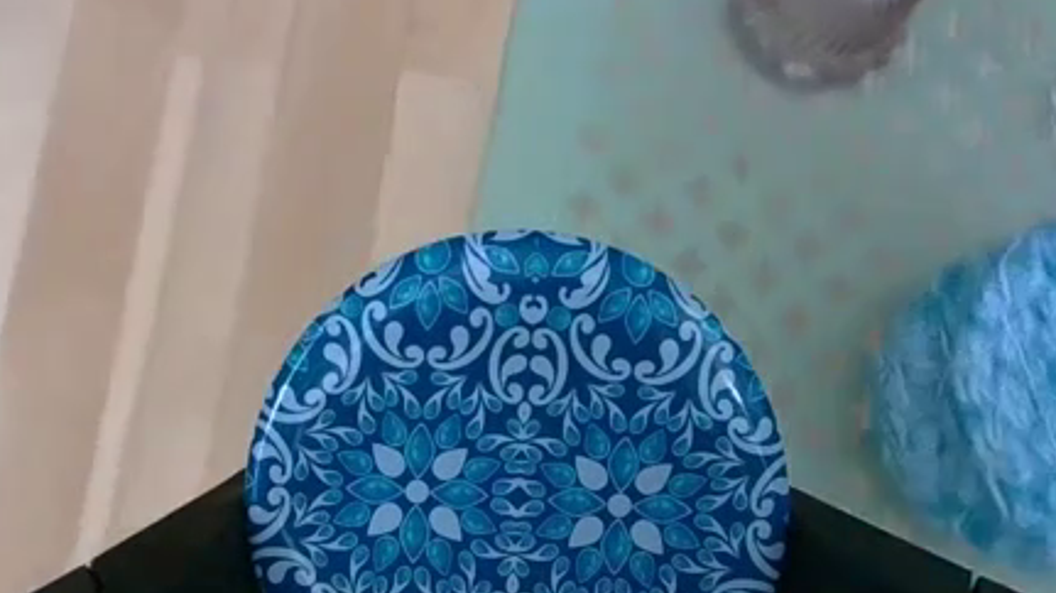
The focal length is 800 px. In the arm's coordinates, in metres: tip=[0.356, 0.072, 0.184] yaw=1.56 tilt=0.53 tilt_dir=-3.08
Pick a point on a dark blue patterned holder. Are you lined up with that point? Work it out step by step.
Dark blue patterned holder: pixel (520, 491)
Spot straight below the gripper: (499, 506)
Error right in the image ≈ 0.002 m
Error up in the image ≈ 0.002 m
Image right, in the arm's axes = (cos(yaw), sin(yaw)) = (cos(1.56), sin(1.56)) = (0.011, 1.000)
Image up, in the arm's axes = (-sin(yaw), cos(yaw)) = (-1.000, 0.011)
Move = error right * image right + error up * image up = 0.002 * (0.011, 1.000) + 0.002 * (-1.000, 0.011) = (-0.002, 0.002) m
Goal = tip + move = (0.356, 0.072) + (-0.002, 0.002) = (0.354, 0.074) m
Distance to move = sqrt((-0.002)^2 + 0.002^2) = 0.003 m
Lined up (within 0.02 m)? 0.003 < 0.02, so yes
